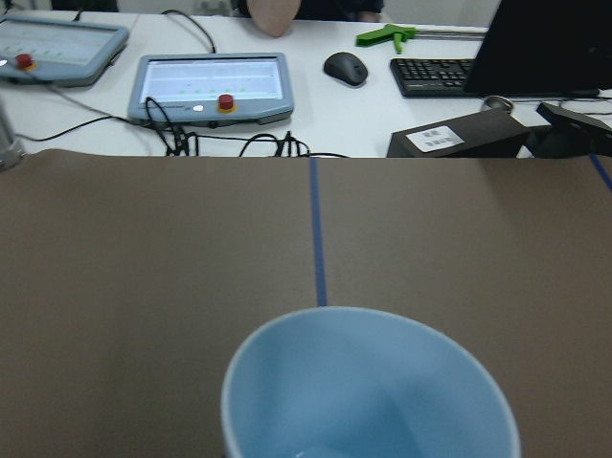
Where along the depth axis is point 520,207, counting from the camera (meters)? 0.550 m
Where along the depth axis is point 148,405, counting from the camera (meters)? 0.365 m
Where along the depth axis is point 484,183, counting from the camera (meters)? 0.578 m
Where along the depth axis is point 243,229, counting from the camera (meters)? 0.501 m
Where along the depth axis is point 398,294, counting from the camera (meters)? 0.452 m
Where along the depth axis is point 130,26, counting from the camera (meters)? 1.049 m
